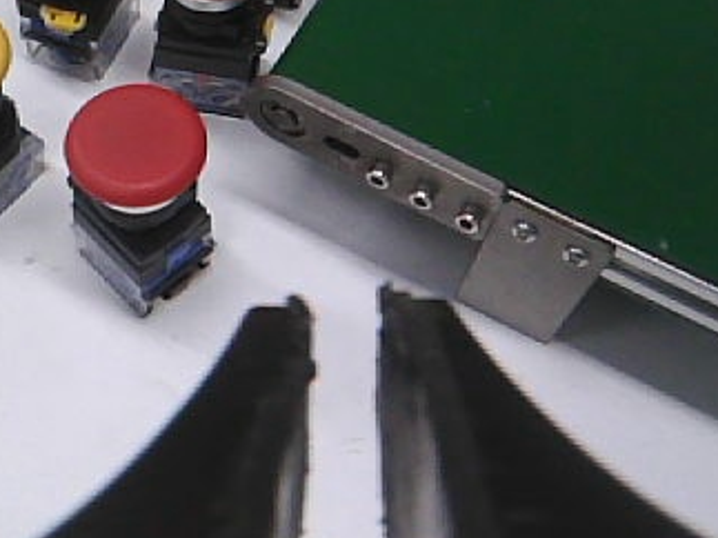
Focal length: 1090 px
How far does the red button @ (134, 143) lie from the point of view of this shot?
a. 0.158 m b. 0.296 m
b.

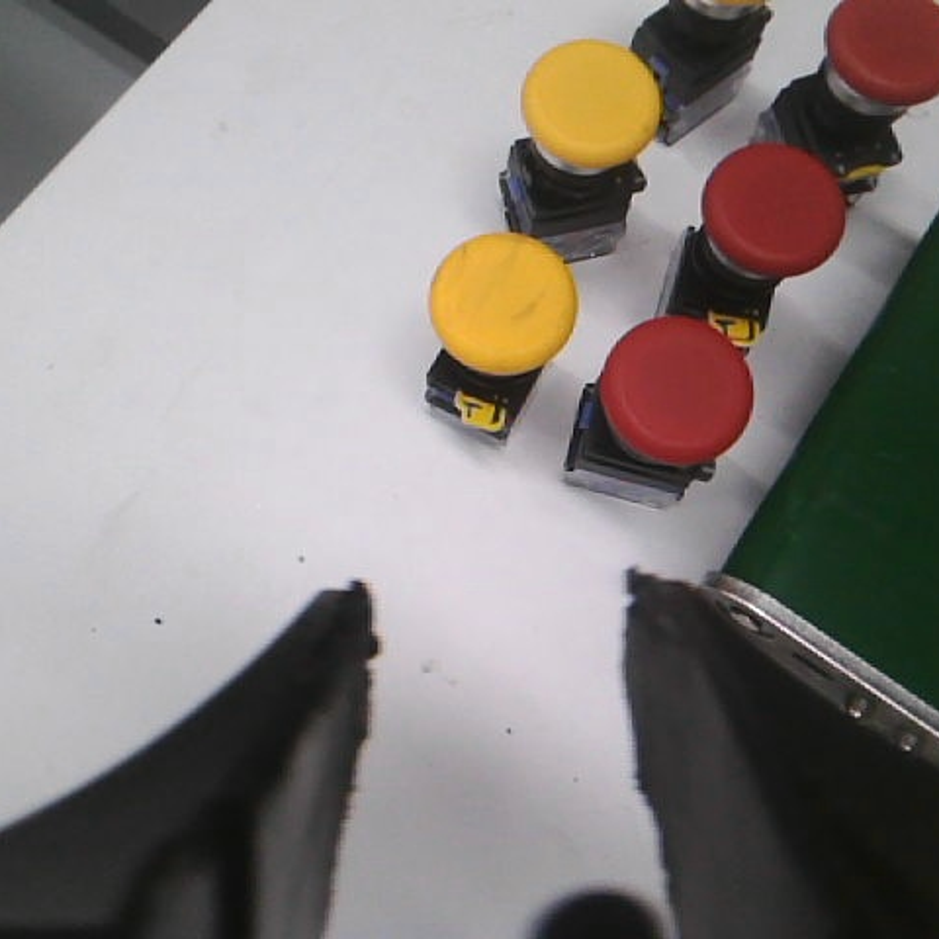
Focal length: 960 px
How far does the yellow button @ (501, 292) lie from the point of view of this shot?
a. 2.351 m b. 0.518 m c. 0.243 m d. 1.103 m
c.

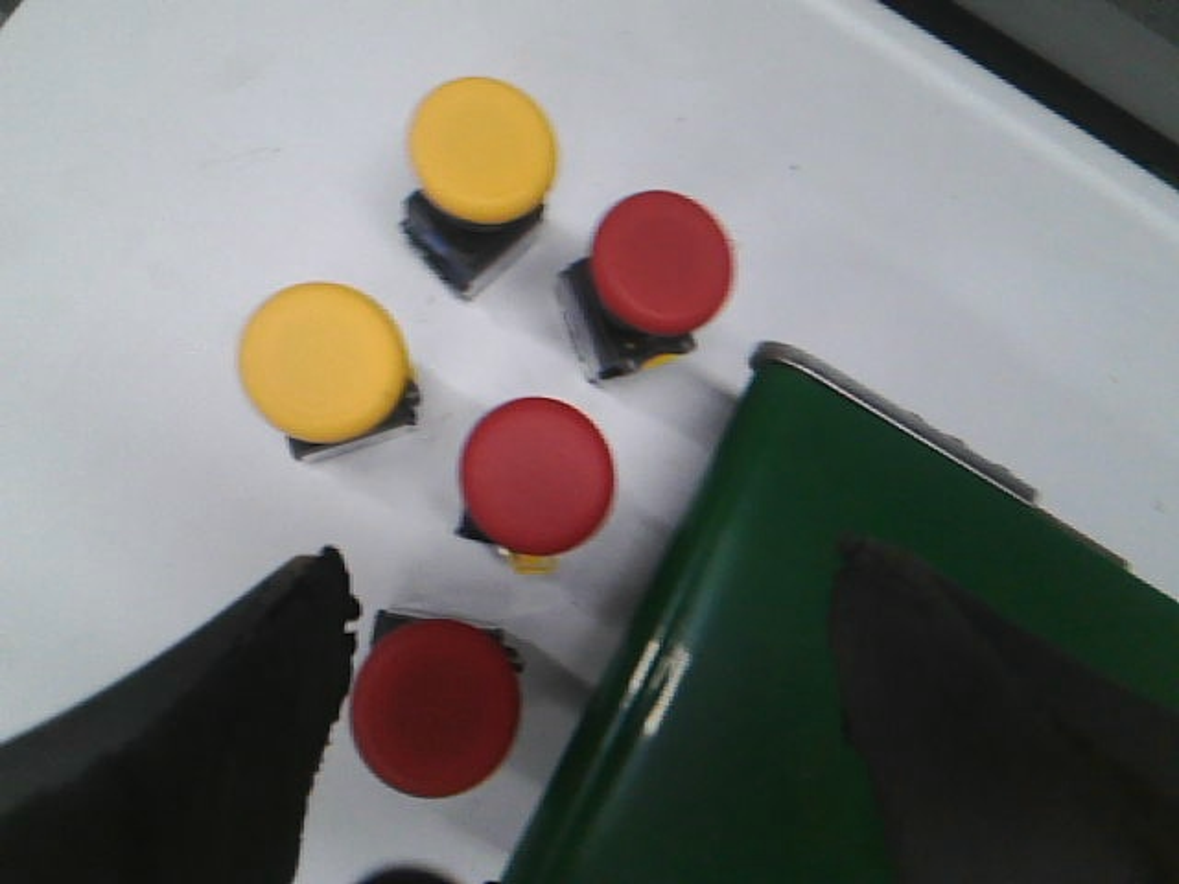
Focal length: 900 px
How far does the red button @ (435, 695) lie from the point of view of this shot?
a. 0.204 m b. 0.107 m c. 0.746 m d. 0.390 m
a.

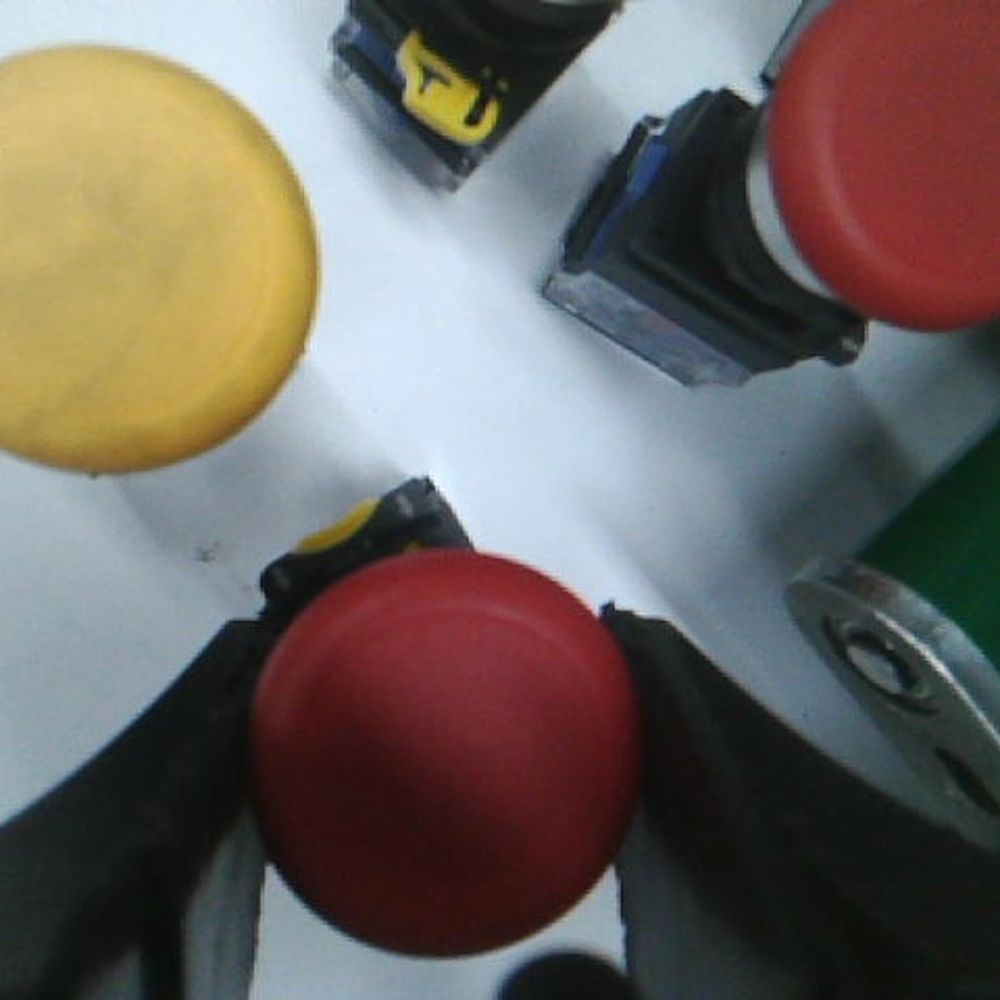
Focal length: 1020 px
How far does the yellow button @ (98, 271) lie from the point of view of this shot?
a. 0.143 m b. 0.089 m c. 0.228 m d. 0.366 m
b.

